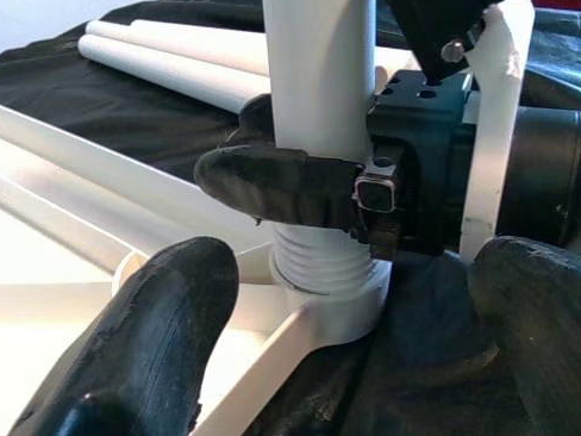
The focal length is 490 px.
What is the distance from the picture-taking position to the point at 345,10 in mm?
134

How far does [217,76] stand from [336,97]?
0.244 metres

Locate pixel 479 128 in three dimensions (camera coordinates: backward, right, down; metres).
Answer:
(-0.126, 0.050, -0.024)

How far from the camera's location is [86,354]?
2.47 inches

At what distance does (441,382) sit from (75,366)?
14.7cm

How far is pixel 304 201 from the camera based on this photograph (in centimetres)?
15.2

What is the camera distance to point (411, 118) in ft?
0.458

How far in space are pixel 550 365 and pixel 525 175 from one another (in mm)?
77

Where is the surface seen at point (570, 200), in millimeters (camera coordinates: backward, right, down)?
(-131, 79, -5)

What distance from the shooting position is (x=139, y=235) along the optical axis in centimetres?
26.5

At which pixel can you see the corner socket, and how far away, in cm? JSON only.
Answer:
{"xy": [335, 300], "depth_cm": 18.4}

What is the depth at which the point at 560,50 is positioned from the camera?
0.404m

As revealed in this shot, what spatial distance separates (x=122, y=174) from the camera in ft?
0.930

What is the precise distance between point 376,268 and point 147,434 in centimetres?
13.9

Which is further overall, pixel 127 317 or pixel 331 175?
pixel 331 175

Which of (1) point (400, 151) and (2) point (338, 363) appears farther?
(2) point (338, 363)

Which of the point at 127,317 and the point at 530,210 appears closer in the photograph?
the point at 127,317

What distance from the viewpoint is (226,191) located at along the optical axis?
0.545 feet
